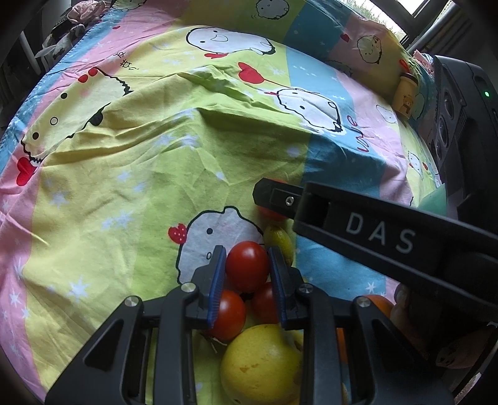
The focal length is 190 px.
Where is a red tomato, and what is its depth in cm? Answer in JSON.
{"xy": [247, 265], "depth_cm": 10.6}
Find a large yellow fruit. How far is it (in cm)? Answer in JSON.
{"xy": [261, 364], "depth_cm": 6.4}
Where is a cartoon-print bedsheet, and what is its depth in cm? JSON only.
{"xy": [131, 174], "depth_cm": 11.6}
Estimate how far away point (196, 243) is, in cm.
10.9
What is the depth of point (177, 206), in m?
0.102
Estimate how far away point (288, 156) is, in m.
0.157
